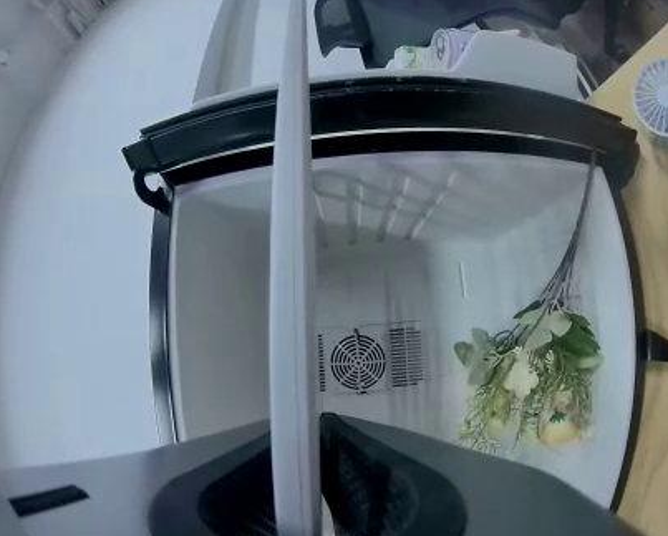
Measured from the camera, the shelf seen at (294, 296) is 3.3 inches away.
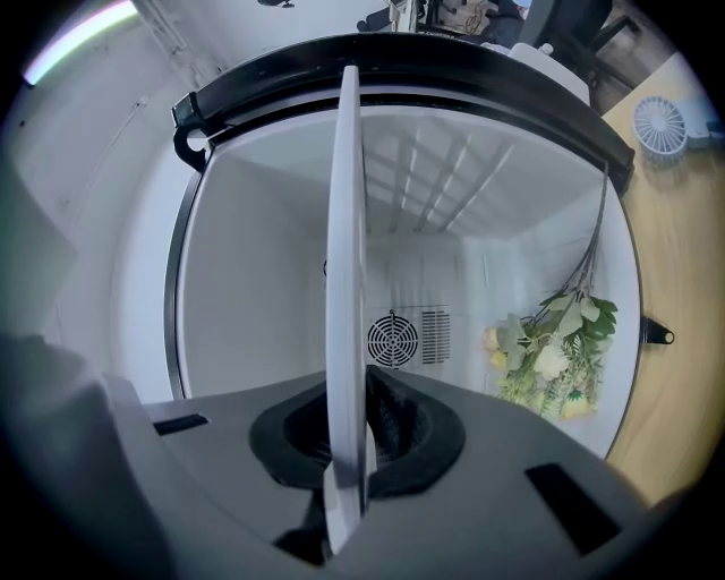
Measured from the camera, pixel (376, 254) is 11.0 inches away.
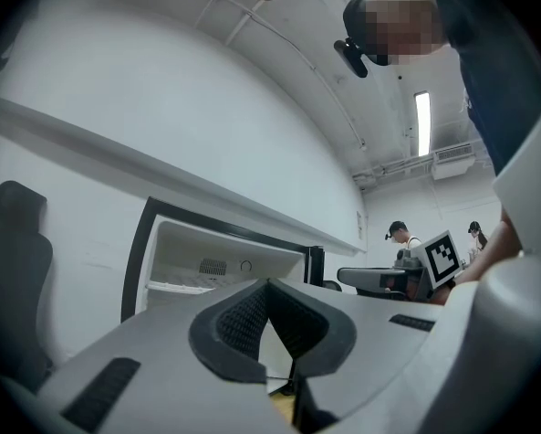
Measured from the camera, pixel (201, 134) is 23.6 inches away.
